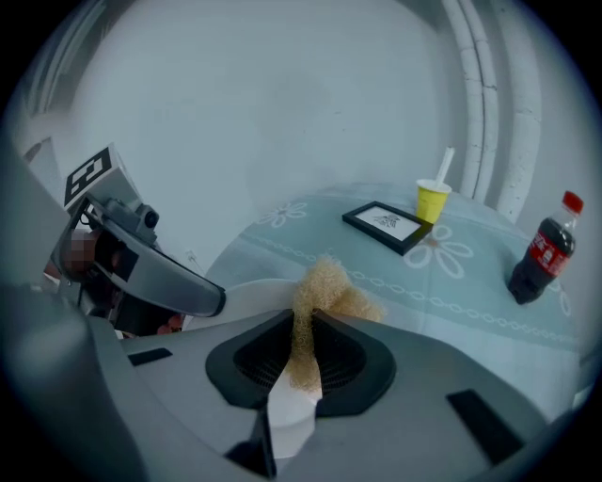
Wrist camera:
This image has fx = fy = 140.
Query: Does the spot at pixel (x=176, y=201) fall at a range of less than 200 cm from the camera?
Result: yep
Query: Tell me the distance between the camera and the spot at pixel (x=300, y=332).
Result: 10 cm
Query: in the picture how much farther away the spot at pixel (x=422, y=304) is than the spot at pixel (x=218, y=301)
Result: 5 cm
Query: the depth at the spot at pixel (x=348, y=200)?
Result: 40 cm
Query: Checking: how far is the spot at pixel (x=391, y=137) from my camera right now?
Result: 49 cm
